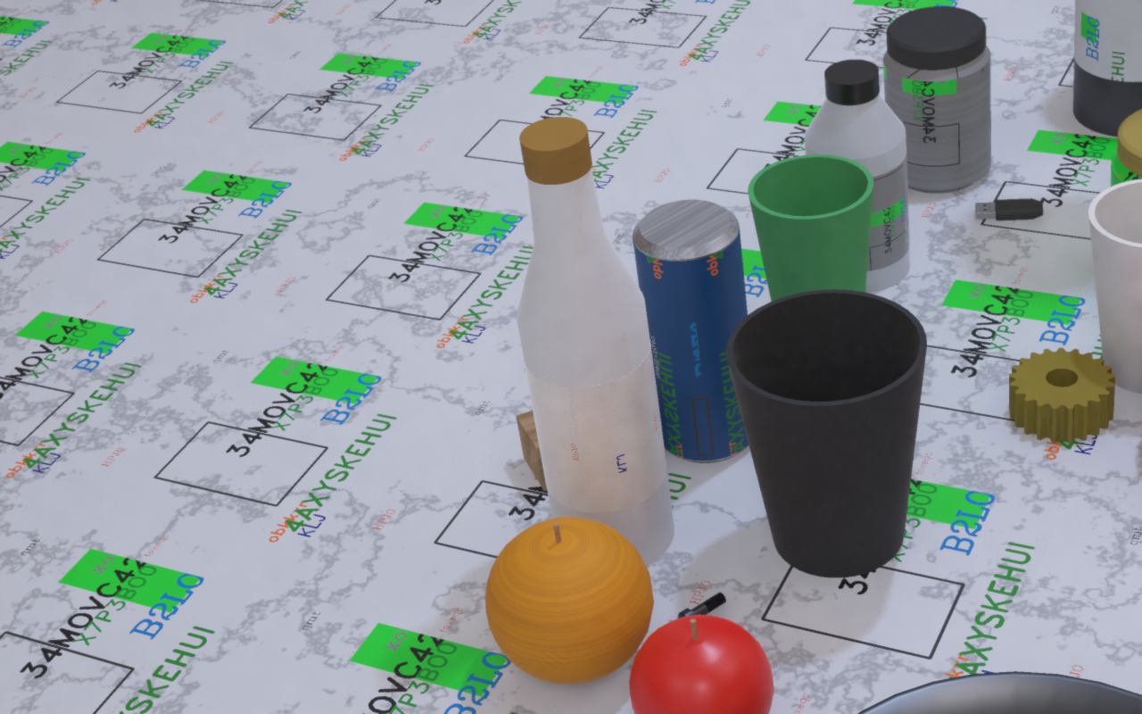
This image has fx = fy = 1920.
Query: teleop here, will the gear fit between the pads at 2 cm open?
Result: No
Query: Guess how far the jar near <940, 95> is from the lens. Roughly is fine.
Result: Around 115 cm.
Query: How far is the gear near <1062, 394> to the jar near <940, 95>? Roughly is fine.
Result: 24 cm or so.
Query: Of the gear and the plug near <1010, 210>, which is a longer way from the camera?
Result: I think the plug.
Query: How far away from the viewer does the bolt sit? Roughly is fine.
Result: Maybe 91 cm.
